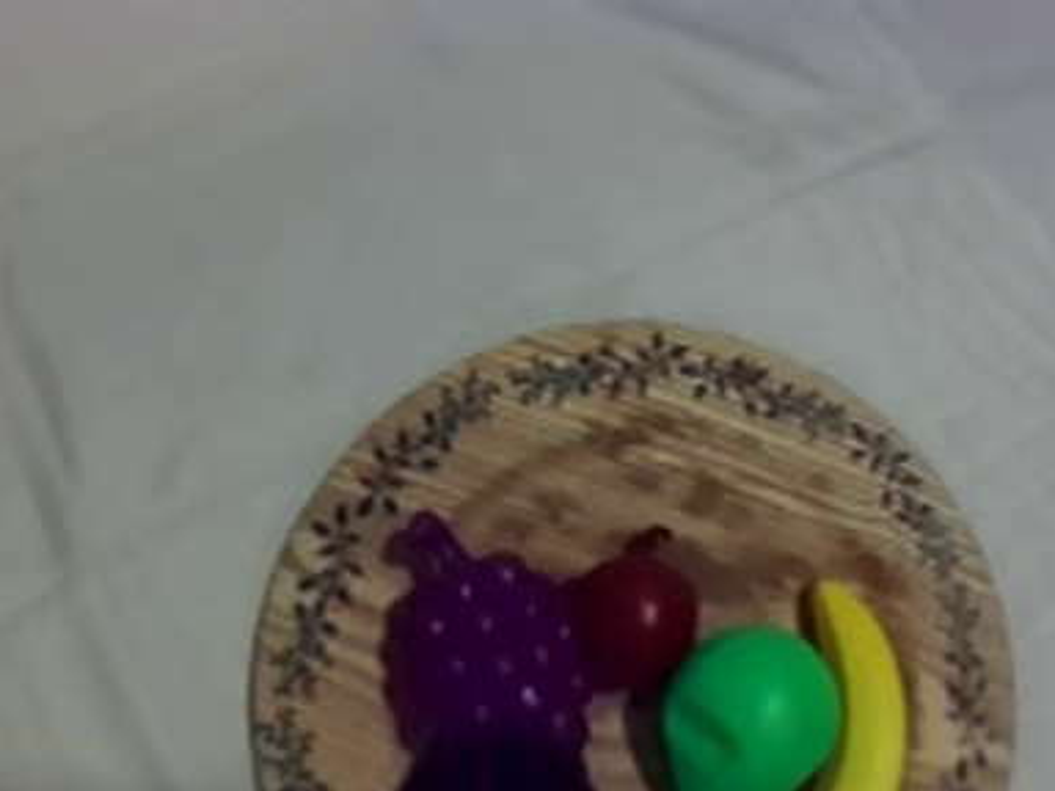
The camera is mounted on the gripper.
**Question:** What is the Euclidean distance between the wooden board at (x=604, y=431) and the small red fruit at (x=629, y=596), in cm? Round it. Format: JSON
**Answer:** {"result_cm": 9}

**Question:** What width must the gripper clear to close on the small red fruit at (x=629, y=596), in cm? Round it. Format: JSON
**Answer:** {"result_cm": 4}

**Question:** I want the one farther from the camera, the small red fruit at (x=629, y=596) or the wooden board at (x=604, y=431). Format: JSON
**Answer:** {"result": "wooden board"}

